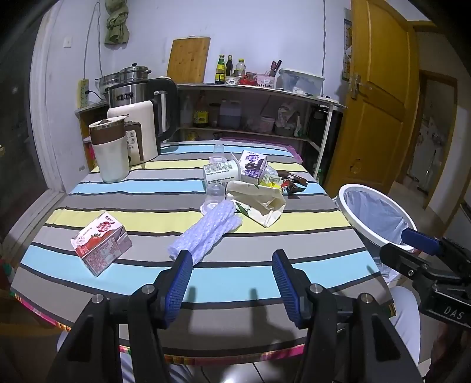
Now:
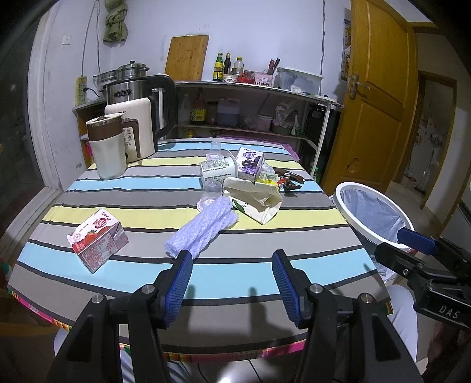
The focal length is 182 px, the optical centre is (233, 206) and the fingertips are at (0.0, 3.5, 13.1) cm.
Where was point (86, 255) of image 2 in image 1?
[90, 259]
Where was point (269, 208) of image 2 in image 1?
[272, 211]
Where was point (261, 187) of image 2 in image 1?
[265, 190]
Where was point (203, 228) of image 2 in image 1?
[206, 232]
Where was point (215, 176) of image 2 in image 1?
[218, 179]
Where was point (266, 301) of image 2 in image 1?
[268, 305]
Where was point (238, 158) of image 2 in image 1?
[241, 161]
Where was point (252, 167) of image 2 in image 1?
[255, 170]
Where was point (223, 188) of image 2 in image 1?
[226, 191]
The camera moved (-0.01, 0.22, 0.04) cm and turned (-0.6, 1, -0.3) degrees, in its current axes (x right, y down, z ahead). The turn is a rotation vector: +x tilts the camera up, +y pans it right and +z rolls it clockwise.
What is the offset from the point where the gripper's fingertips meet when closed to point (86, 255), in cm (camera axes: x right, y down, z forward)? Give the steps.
Same point in image 1: (90, 259)
Lens distortion: too large to triangulate
Depth by eye ≈ 14.7 cm
Right of the camera ≈ -16.4 cm
Down from the camera ≈ 5.6 cm
From the fingertips = (right, down, depth) − fingertips = (-16.4, 5.6, 14.7) − (0.0, 3.5, 13.1) = (-16.4, 2.1, 1.6) cm
Between the fingers? no
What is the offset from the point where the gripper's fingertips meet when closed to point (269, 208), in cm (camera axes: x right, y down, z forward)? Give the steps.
Same point in image 1: (272, 211)
Lens distortion: small
Without the rotation = (272, 211) rotated by (0.6, -1, 0.3) degrees = (269, 209)
Disparity in y = 209 − 208 = 1 px, too small to triangulate
Depth by eye ≈ 27.6 cm
Right of the camera = (x − centre x) × depth ÷ focal length = (269 − 233) × 27.6 ÷ 182 = 5.5 cm
Down from the camera = (y − centre y) × depth ÷ focal length = (208 − 206) × 27.6 ÷ 182 = 0.3 cm
From the fingertips = (right, down, depth) − fingertips = (5.5, 0.3, 27.6) − (0.0, 3.5, 13.1) = (5.5, -3.2, 14.5) cm
Between the fingers? no
